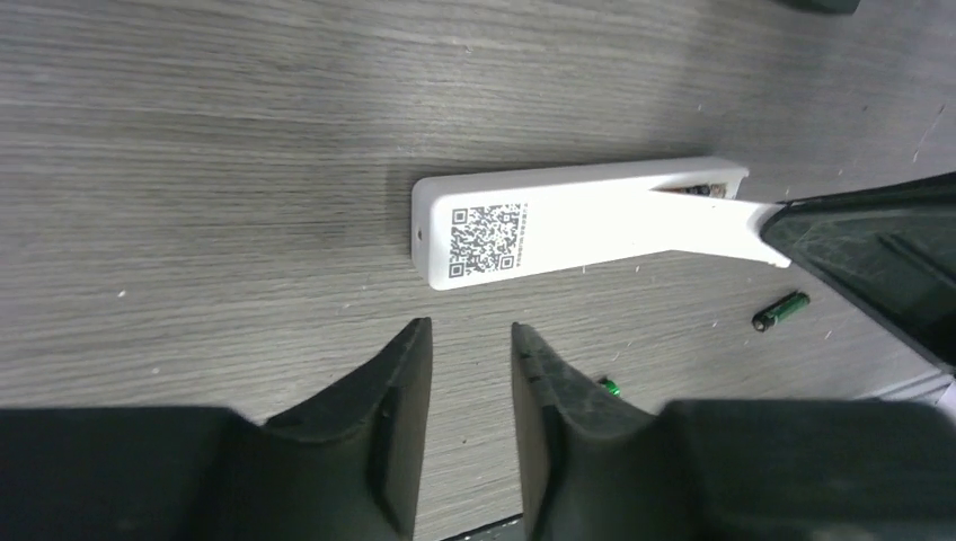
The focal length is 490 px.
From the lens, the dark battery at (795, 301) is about 32.2 centimetres away.
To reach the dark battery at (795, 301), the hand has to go right.
